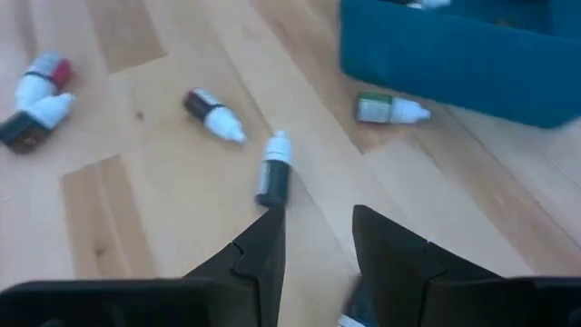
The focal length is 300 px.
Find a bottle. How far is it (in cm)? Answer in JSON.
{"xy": [202, 104], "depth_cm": 18.9}
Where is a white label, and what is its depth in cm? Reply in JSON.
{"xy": [374, 110], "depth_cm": 19.4}
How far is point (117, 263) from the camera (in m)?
0.158
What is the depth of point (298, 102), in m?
0.213
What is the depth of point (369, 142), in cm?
19.7
